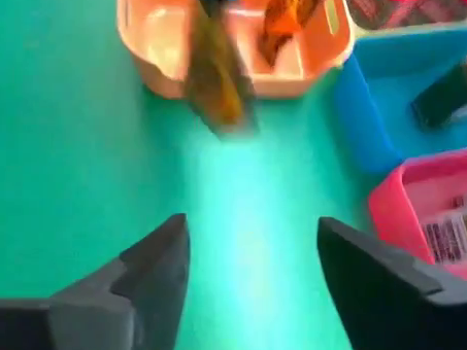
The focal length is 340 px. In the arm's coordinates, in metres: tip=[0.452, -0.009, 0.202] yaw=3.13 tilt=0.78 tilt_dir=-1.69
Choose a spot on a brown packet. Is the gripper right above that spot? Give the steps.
Brown packet: pixel (288, 14)
Spot straight below the gripper: (211, 283)
Error right in the picture ≈ 0.056 m
Error up in the picture ≈ 0.225 m
Picture right, in the arm's axes = (cos(yaw), sin(yaw)) = (cos(3.13), sin(3.13)) = (-1.000, 0.012)
Picture up, in the arm's axes = (-sin(yaw), cos(yaw)) = (-0.012, -1.000)
Move = error right * picture right + error up * picture up = 0.056 * (-1.000, 0.012) + 0.225 * (-0.012, -1.000) = (-0.059, -0.224) m
Goal = tip + move = (0.452, -0.009) + (-0.059, -0.224) = (0.393, -0.233) m
Distance to move = sqrt((-0.059)^2 + (-0.224)^2) = 0.232 m
Lined up (within 0.02 m)? 0.232 >= 0.02, so no
